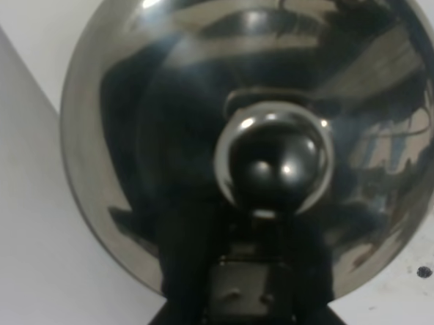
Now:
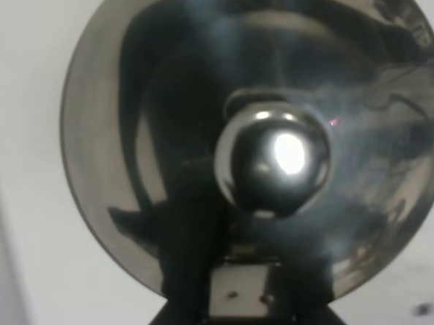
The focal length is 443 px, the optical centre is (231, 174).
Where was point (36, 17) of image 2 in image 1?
out of view
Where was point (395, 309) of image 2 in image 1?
out of view
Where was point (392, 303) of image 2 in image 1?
out of view
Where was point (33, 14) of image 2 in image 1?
out of view
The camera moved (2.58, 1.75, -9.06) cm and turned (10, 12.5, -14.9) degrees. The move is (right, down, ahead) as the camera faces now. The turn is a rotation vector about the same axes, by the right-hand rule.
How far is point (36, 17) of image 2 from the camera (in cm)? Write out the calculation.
Same point in image 1: out of view, so can't triangulate
Depth by eye ≈ 36.0 cm
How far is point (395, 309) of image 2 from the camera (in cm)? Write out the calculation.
Same point in image 1: out of view, so can't triangulate
Depth by eye ≈ 29.4 cm
